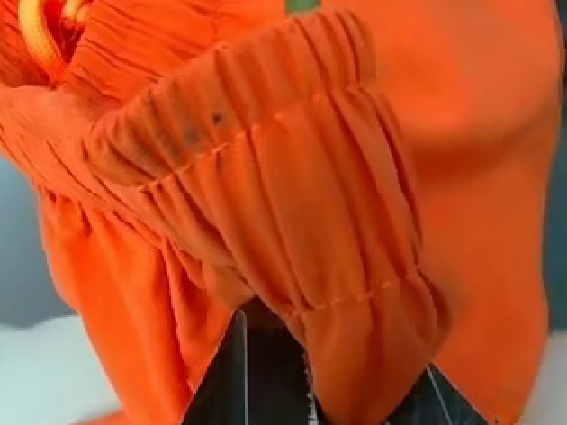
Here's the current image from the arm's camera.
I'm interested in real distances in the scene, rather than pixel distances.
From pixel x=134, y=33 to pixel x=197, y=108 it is 0.079 metres.
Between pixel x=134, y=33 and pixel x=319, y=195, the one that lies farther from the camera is pixel x=134, y=33.
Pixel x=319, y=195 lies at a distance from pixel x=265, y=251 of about 0.007 metres.
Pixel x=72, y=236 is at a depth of 0.125 metres.
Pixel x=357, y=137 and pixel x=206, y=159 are 0.013 metres apart.
